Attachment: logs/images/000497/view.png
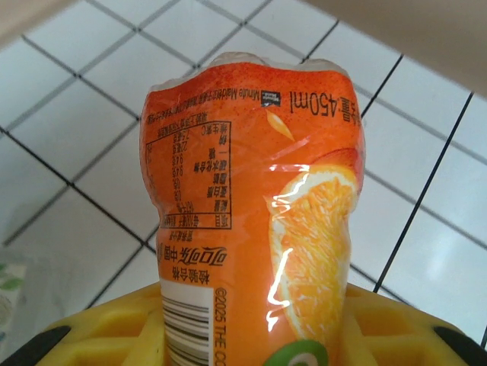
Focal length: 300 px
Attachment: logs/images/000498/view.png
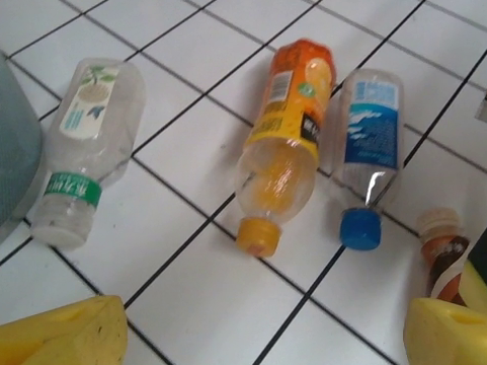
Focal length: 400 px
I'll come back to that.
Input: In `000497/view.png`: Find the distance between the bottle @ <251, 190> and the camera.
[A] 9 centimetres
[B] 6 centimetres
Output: [B]
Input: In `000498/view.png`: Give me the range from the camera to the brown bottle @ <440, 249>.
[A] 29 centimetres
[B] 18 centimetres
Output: [A]
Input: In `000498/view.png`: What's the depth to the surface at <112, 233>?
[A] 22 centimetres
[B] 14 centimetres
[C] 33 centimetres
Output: [C]
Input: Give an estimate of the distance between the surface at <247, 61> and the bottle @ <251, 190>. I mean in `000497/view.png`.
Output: 3 centimetres
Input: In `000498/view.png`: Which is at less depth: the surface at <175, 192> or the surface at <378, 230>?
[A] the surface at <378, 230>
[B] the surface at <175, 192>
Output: [A]
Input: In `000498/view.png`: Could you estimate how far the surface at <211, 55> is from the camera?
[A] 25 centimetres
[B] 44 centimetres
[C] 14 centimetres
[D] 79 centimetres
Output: [B]
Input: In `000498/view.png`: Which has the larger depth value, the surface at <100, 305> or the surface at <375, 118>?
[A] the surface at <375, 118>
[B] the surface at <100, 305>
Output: [A]
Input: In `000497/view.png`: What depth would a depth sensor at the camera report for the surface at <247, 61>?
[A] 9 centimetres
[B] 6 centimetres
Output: [B]
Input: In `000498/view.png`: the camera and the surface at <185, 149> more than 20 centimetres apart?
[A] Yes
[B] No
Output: [A]
